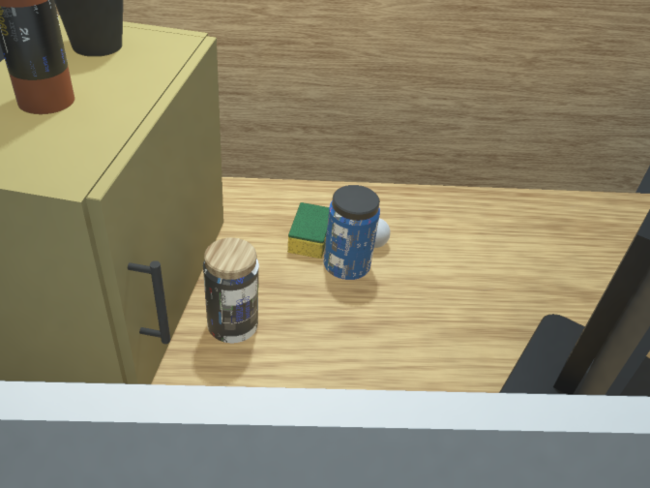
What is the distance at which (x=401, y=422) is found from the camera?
28.5 centimetres

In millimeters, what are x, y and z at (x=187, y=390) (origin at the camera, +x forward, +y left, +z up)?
(287, 64, -68)

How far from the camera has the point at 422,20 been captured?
1.252 metres

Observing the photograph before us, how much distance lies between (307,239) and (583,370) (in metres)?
0.431

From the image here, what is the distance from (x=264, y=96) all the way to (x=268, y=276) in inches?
21.25

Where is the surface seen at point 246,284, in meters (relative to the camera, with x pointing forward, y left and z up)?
(0.785, 0.100, -0.051)

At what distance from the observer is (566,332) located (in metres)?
0.912

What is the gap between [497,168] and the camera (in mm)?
1505

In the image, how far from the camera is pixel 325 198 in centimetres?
111.8

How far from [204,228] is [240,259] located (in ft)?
0.556

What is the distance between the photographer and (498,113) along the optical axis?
4.603 feet

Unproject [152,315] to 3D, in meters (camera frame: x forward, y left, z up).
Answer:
(0.755, 0.212, -0.087)

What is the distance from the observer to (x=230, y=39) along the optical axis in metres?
1.261

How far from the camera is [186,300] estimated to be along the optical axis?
894 mm

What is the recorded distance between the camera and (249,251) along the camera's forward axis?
79.5 centimetres

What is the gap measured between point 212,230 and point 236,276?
22.4 centimetres
